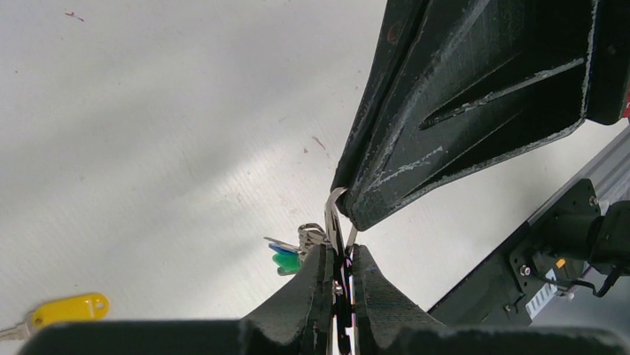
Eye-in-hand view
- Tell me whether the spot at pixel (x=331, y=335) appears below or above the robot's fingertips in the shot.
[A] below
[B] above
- A
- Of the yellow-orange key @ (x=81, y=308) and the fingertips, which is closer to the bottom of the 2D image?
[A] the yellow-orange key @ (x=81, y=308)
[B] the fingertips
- A
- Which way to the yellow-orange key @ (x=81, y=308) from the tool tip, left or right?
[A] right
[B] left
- B
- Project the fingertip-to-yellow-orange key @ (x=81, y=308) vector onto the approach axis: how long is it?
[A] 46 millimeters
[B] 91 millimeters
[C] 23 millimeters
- A
